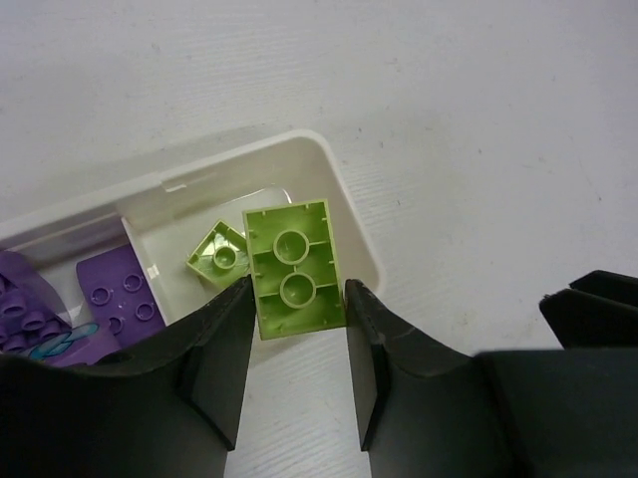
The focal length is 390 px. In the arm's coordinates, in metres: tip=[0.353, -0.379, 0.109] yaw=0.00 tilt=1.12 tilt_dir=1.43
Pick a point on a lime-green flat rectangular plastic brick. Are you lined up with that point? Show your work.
Lime-green flat rectangular plastic brick: pixel (291, 261)
Going straight down, the gripper lands at: (306, 287)
Offset right in the picture ≈ -0.007 m
Offset up in the picture ≈ 0.009 m
Picture right, in the arm's axes = (cos(yaw), sin(yaw)) = (cos(0.00), sin(0.00)) = (1.000, 0.000)
Picture up, in the arm's axes = (-sin(yaw), cos(yaw)) = (0.000, 1.000)
Move = offset right · picture right + offset up · picture up = -0.007 · (1.000, 0.000) + 0.009 · (0.000, 1.000) = (-0.007, 0.009) m
Target = tip + move = (0.353, -0.379) + (-0.007, 0.009) = (0.346, -0.370) m
Length of the move = √((-0.007)² + 0.009²) = 0.011 m
Lined up (within 0.02 m)? 0.011 < 0.02, so yes
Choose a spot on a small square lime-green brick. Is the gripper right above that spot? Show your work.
Small square lime-green brick: pixel (221, 254)
Going straight down, the gripper lands at: (306, 287)
Offset right in the picture ≈ -0.030 m
Offset up in the picture ≈ 0.024 m
Picture right, in the arm's axes = (cos(yaw), sin(yaw)) = (cos(0.00), sin(0.00)) = (1.000, 0.000)
Picture up, in the arm's axes = (-sin(yaw), cos(yaw)) = (0.000, 1.000)
Move = offset right · picture right + offset up · picture up = -0.030 · (1.000, 0.000) + 0.024 · (0.000, 1.000) = (-0.030, 0.024) m
Target = tip + move = (0.353, -0.379) + (-0.030, 0.024) = (0.323, -0.355) m
Length of the move = √((-0.030)² + 0.024²) = 0.038 m
Lined up (within 0.02 m)? 0.038 ≥ 0.02, so no
